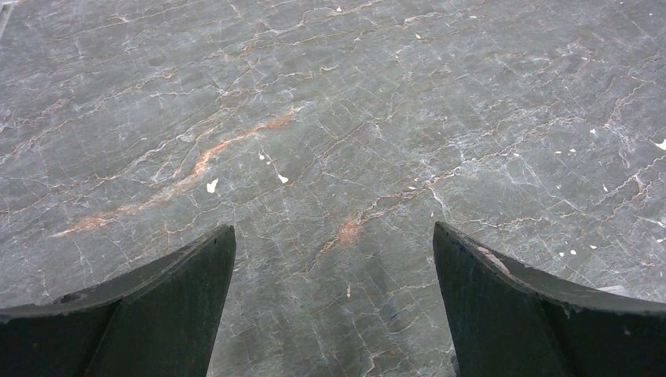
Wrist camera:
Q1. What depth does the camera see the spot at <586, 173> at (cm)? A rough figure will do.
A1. 23 centimeters

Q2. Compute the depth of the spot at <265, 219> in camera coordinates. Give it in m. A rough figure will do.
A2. 0.21 meters

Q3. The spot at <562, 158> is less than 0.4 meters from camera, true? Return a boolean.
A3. true

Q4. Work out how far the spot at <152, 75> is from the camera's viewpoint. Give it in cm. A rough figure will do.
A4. 28 centimeters

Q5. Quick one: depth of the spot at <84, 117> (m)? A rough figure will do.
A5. 0.26 meters

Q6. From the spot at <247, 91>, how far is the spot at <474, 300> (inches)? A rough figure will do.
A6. 9 inches

